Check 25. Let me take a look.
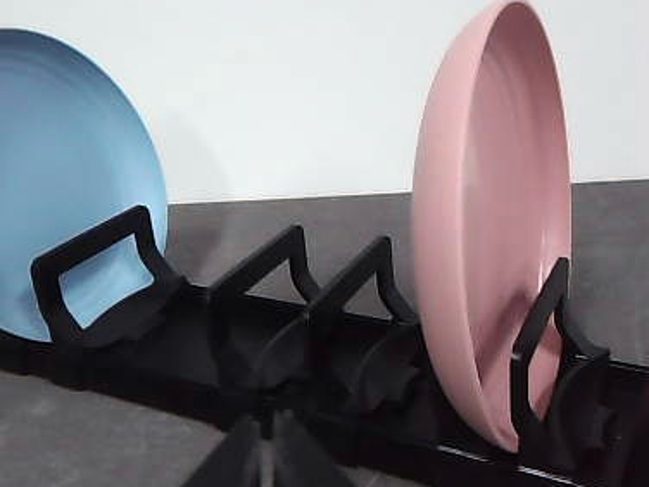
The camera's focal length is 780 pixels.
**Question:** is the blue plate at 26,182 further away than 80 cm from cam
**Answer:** nope

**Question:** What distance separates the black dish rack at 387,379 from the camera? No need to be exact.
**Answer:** about 42 cm

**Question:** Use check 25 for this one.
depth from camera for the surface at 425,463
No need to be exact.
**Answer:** about 36 cm

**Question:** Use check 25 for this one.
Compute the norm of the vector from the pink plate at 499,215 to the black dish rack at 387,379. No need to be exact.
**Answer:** about 10 cm

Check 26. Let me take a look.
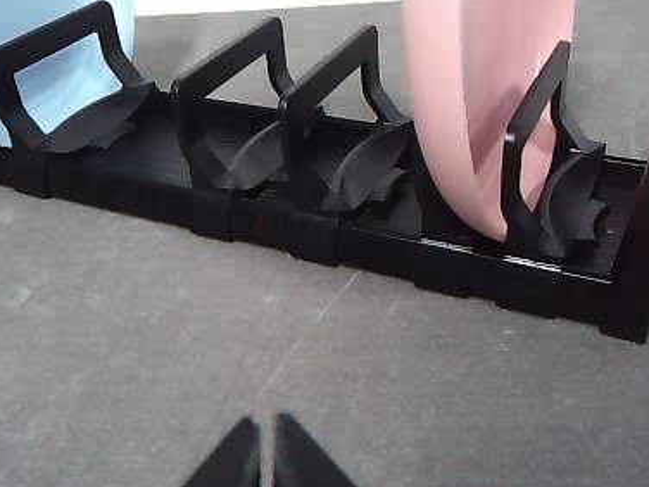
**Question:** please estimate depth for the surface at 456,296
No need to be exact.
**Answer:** about 34 cm

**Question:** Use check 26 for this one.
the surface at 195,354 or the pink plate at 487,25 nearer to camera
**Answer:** the surface at 195,354

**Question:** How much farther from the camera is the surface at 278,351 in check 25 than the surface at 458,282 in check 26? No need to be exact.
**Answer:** 10 cm

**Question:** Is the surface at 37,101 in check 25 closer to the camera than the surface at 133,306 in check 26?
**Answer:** nope

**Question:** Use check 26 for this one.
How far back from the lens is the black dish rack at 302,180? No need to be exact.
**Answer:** about 36 cm

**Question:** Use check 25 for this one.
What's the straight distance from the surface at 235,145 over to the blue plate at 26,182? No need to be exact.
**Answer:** about 27 cm

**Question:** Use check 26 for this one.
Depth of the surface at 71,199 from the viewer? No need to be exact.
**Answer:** about 42 cm

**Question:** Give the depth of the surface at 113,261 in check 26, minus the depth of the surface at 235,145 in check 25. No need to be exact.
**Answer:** -37 cm

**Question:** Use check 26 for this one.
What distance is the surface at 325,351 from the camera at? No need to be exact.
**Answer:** about 32 cm

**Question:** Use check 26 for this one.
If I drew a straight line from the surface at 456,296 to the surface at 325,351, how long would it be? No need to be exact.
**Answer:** about 7 cm

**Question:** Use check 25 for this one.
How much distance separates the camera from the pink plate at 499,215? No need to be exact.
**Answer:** about 41 cm

